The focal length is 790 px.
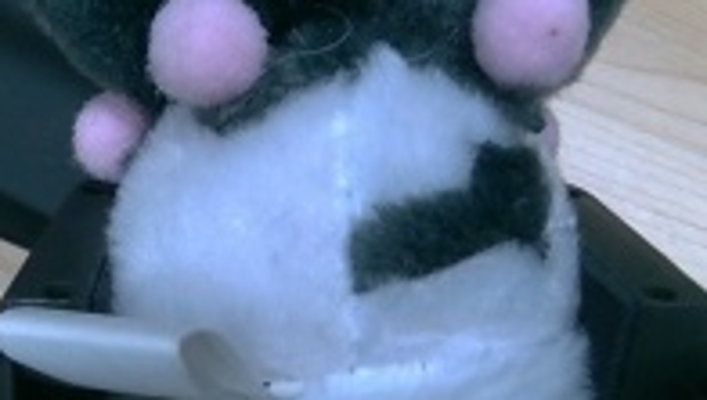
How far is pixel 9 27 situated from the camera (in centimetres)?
21.7

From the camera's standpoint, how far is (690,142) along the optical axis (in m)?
0.23

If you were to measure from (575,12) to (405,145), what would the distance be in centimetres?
1.8

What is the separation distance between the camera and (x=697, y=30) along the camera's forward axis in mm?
232

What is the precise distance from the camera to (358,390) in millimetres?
63

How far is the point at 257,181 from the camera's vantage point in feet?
0.21

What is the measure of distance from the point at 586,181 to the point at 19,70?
0.16m

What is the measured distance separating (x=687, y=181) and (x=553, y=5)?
174 millimetres

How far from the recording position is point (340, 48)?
0.218 ft

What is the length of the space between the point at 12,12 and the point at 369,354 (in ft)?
0.64

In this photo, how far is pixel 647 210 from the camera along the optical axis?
221mm

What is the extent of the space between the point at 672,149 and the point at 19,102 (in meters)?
0.18

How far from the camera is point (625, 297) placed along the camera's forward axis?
7.9 cm

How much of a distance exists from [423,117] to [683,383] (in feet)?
0.13

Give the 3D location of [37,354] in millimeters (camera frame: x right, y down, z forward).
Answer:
(-29, 14, 68)

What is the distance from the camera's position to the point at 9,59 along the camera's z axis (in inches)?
8.48

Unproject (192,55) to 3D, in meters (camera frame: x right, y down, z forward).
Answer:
(-0.013, -0.012, 0.063)

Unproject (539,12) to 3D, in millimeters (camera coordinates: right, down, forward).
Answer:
(15, -15, 65)
